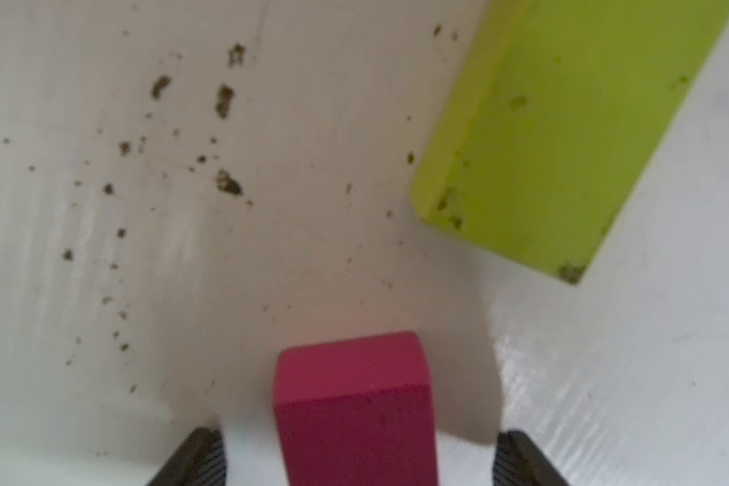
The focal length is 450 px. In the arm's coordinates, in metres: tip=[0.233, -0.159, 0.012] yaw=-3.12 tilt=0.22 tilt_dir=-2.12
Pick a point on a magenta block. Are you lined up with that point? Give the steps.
Magenta block: at (356, 460)
Where the gripper would land: (362, 452)
Gap right in the picture ≈ -0.003 m
Gap up in the picture ≈ 0.012 m
Picture right, in the arm's axes = (cos(yaw), sin(yaw)) = (cos(-3.12), sin(-3.12)) = (-1.000, -0.022)
Picture up, in the arm's axes = (-sin(yaw), cos(yaw)) = (0.022, -1.000)
Move = gap right × picture right + gap up × picture up = -0.003 × (-1.000, -0.022) + 0.012 × (0.022, -1.000) = (0.003, -0.012) m
Goal = tip + move = (0.233, -0.159) + (0.003, -0.012) = (0.236, -0.171) m
Distance to move = √(0.003² + (-0.012)²) = 0.012 m
Lined up (within 0.02 m)? 0.012 < 0.02, so yes
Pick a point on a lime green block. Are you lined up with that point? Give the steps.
Lime green block: at (604, 39)
Where the gripper would land: (362, 452)
Gap right in the picture ≈ 0.033 m
Gap up in the picture ≈ 0.077 m
Picture right, in the arm's axes = (cos(yaw), sin(yaw)) = (cos(-3.12), sin(-3.12)) = (-1.000, -0.022)
Picture up, in the arm's axes = (-sin(yaw), cos(yaw)) = (0.022, -1.000)
Move = gap right × picture right + gap up × picture up = 0.033 × (-1.000, -0.022) + 0.077 × (0.022, -1.000) = (-0.031, -0.078) m
Goal = tip + move = (0.233, -0.159) + (-0.031, -0.078) = (0.202, -0.237) m
Distance to move = √((-0.031)² + (-0.078)²) = 0.084 m
Lined up (within 0.02 m)? 0.084 ≥ 0.02, so no
